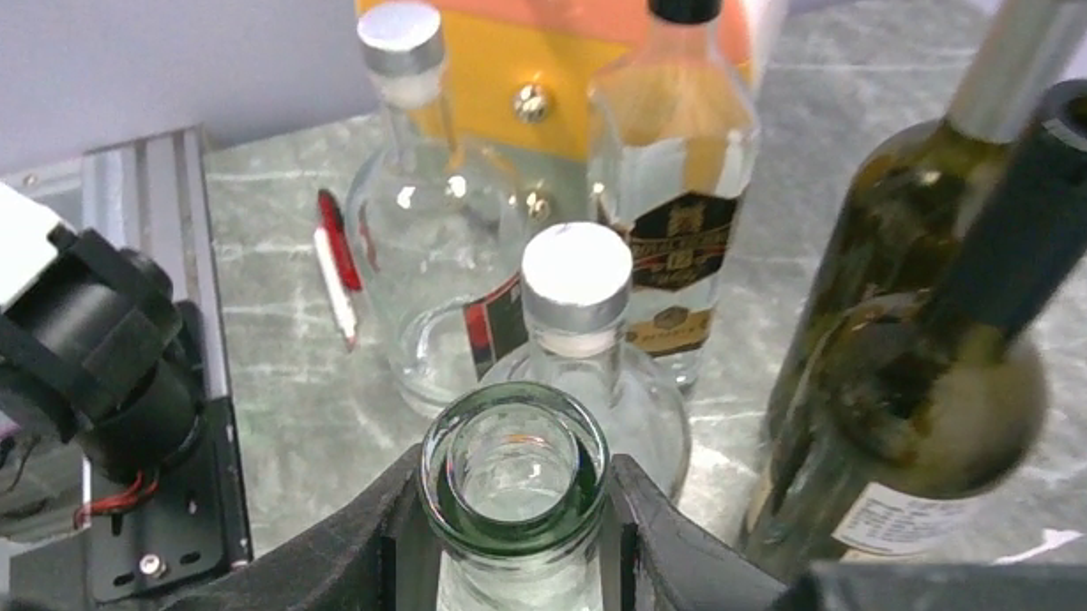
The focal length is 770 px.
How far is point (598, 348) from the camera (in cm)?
23.4
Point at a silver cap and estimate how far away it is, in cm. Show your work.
Location: (402, 46)
Endpoints: (362, 43), (441, 32)
Span in pixels = sqrt((441 - 362)^2 + (43 - 32)^2) = 80 px
Physical span: about 3.0 cm
Depth = focal length * physical span / span in pixels = 770 * 3.0 / 80 = 28.9 cm
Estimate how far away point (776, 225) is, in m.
0.55
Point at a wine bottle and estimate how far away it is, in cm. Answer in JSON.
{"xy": [923, 387], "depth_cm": 22.9}
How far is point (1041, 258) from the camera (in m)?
0.19
